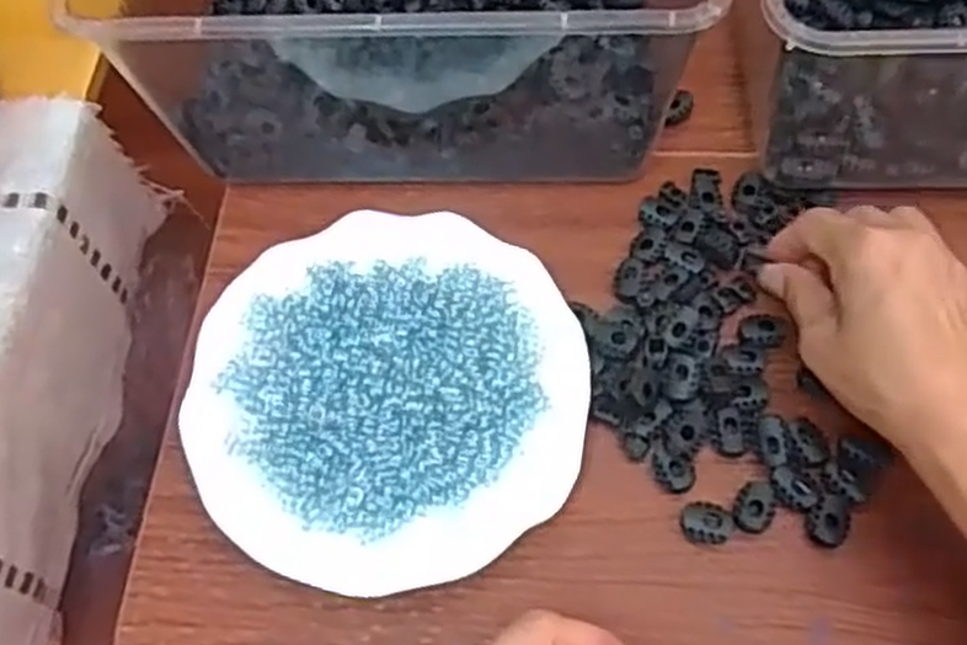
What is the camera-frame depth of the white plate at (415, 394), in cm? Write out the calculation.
Edges: (182, 402), (591, 402)
Real span across the line of sight ≈ 19.7 cm
Span in the image = 591 - 182 = 409 px
Focal length ≈ 920 px
Distance = focal length · real span / span in the image = 920 · 19.7 / 409 = 44.3 cm
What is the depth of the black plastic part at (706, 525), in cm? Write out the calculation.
Edges: (679, 523), (733, 523)
Real span across the line of sight ≈ 2.4 cm
Span in the image = 733 - 679 = 54 px
Distance = focal length · real span / span in the image = 920 · 2.4 / 54 = 40.9 cm
